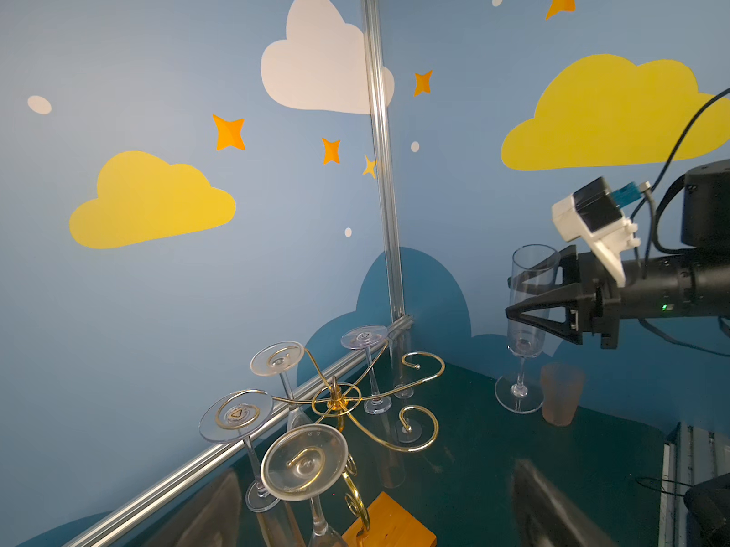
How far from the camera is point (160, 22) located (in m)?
0.50

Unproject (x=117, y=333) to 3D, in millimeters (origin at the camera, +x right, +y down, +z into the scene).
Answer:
(-400, 91, 500)

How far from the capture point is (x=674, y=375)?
589 millimetres

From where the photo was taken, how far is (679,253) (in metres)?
0.29

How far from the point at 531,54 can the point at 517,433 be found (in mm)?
713

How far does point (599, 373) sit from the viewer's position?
2.217 ft

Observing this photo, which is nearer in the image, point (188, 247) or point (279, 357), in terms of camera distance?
point (279, 357)

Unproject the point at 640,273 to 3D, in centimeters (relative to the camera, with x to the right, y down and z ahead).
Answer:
(26.1, 0.1, 28.5)

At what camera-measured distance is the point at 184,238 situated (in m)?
0.55

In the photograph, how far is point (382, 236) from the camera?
929 millimetres

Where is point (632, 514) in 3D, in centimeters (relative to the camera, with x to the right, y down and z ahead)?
(44.0, 36.8, 46.3)

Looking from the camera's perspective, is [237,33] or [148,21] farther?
[237,33]

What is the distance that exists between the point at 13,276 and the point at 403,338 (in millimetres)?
857

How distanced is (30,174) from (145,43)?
0.777 feet

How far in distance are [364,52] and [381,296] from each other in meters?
0.60

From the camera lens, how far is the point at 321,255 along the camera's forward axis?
2.543 ft

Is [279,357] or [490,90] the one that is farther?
[490,90]

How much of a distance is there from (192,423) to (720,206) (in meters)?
0.80

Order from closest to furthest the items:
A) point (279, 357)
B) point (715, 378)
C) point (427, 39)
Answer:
point (279, 357)
point (715, 378)
point (427, 39)

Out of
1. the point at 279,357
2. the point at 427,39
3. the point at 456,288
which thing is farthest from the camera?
the point at 456,288

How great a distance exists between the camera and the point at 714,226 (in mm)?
259

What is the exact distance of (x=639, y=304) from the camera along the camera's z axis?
28.3 cm

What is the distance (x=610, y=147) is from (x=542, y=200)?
0.14m
